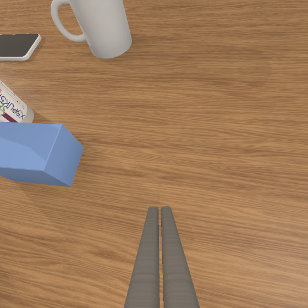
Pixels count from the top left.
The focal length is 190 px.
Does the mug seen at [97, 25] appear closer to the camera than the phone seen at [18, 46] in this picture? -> Yes.
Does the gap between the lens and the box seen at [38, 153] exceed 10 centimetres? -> Yes.
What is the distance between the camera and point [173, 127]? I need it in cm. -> About 26.0 centimetres.
